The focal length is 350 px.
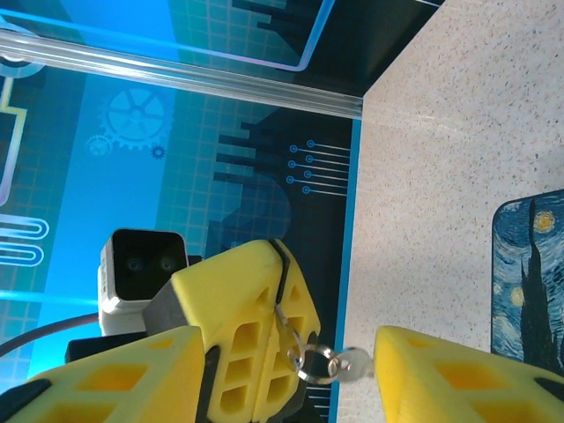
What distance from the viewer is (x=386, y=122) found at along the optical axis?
61.3 cm

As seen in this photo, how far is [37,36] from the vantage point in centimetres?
69.8

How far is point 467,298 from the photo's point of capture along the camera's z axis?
354 mm

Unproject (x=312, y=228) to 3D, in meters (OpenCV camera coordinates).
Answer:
(0.066, 0.031, 0.780)

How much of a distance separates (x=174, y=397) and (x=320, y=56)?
696mm

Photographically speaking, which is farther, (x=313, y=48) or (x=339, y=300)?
(x=339, y=300)

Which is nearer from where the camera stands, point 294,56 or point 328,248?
point 294,56

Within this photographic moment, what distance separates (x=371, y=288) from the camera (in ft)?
1.92

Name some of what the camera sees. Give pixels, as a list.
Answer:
- ring [310,364]
- small silver key [354,364]

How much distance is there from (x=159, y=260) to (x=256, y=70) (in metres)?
0.65

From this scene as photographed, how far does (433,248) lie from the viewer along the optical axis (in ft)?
1.39

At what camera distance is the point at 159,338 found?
8.3 cm

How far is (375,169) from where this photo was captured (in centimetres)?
63.5

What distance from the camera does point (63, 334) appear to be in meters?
0.67

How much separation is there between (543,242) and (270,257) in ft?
0.56

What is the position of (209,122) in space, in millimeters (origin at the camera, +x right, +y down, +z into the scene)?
(-165, -206, 770)

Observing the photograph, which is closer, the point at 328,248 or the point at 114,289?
the point at 114,289

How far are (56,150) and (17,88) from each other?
152 millimetres
